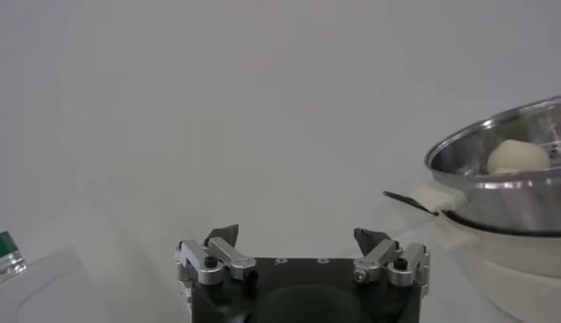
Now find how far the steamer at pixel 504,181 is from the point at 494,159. 14.9 centimeters
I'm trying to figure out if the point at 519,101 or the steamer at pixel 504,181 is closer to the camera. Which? the steamer at pixel 504,181
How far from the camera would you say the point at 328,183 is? 69.3 centimeters
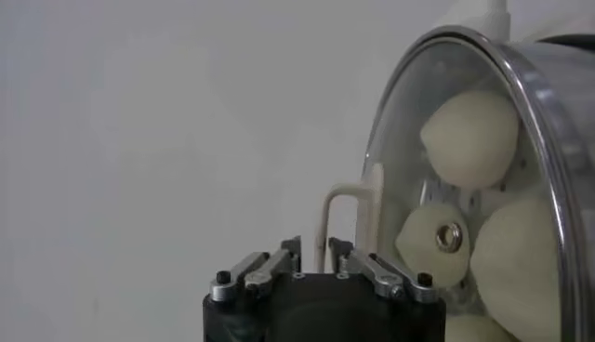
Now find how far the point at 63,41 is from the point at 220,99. 26.3 centimeters
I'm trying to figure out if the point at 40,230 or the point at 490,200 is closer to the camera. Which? the point at 490,200
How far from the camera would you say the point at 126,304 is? 52.0 centimeters
